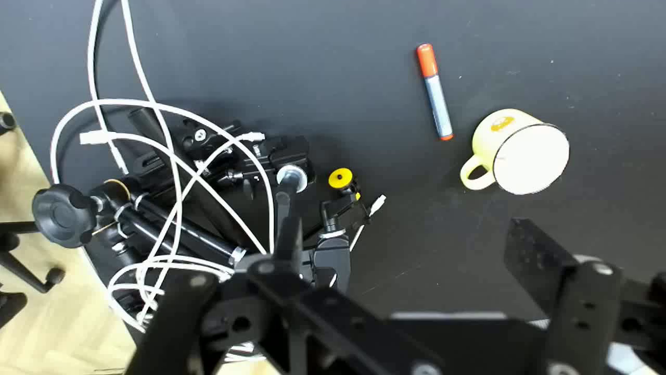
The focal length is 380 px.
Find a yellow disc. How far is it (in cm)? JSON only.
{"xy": [341, 177], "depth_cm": 51.8}
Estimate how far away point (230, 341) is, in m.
0.114
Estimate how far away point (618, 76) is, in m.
0.516
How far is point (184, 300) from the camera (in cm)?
9.9
